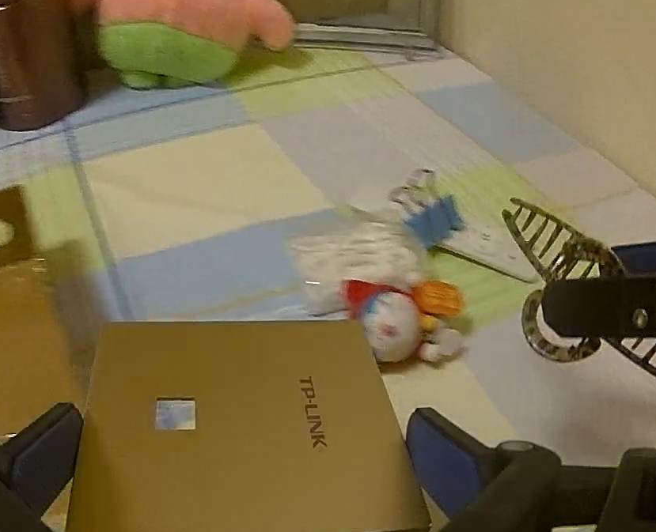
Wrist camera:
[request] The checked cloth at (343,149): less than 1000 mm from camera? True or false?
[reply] True.
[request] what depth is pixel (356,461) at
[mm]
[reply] 144 mm.
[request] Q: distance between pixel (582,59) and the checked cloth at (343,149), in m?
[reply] 0.267 m.
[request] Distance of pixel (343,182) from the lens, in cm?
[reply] 47.8 cm.
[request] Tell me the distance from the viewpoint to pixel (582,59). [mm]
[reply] 530 mm.
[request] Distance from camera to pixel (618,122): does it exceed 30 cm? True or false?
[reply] True.
